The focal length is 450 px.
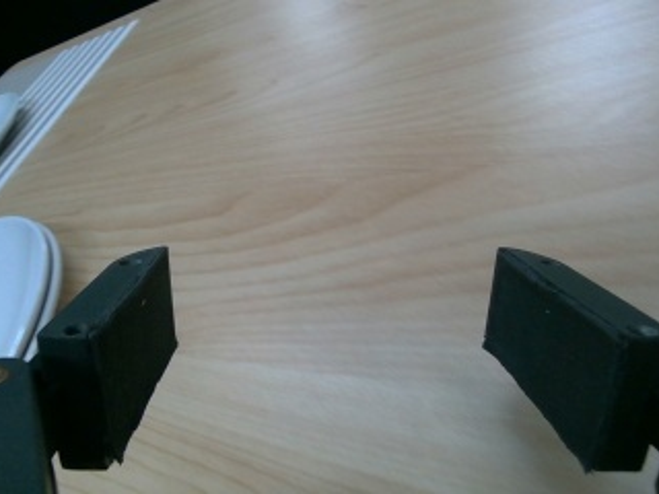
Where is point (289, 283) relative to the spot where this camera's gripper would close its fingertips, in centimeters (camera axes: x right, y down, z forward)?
(-1.6, 0.6, 6.3)

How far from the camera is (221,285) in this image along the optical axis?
19.0 centimetres

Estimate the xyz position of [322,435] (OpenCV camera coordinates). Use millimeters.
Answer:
(-2, 58, 137)

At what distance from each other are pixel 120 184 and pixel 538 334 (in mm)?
268

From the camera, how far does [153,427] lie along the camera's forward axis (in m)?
0.160

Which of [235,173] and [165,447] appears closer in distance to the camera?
[165,447]

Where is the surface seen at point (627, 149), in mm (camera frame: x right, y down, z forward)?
(97, -32, 154)

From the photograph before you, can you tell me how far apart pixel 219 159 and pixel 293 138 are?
47mm

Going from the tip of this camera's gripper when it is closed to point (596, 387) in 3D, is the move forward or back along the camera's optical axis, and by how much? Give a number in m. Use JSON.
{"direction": "back", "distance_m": 0.041}

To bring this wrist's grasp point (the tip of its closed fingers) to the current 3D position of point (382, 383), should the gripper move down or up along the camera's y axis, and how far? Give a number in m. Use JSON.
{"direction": "down", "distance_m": 0.034}

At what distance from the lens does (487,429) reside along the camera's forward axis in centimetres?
12.2

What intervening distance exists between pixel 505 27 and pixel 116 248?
0.739ft

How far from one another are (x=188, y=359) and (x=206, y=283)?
0.116 feet

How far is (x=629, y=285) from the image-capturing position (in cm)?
13.0

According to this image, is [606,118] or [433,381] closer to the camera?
[433,381]

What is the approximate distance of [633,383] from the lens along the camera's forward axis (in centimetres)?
6.8

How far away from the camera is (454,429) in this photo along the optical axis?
12.4 centimetres

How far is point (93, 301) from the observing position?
0.073m

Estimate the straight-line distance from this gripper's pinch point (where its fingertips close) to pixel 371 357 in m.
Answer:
0.044

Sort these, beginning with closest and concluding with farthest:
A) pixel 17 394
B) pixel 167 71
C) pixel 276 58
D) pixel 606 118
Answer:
pixel 17 394 < pixel 606 118 < pixel 276 58 < pixel 167 71

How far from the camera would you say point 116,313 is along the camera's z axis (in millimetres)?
71

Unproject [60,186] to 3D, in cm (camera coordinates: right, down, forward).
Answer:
(-20.2, -4.6, 31.8)

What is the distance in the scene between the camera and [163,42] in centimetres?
41.4

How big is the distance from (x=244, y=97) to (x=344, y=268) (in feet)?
0.526

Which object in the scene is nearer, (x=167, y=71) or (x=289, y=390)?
(x=289, y=390)

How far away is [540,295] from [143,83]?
0.382 metres

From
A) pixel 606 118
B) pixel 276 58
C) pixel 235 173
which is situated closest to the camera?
pixel 606 118
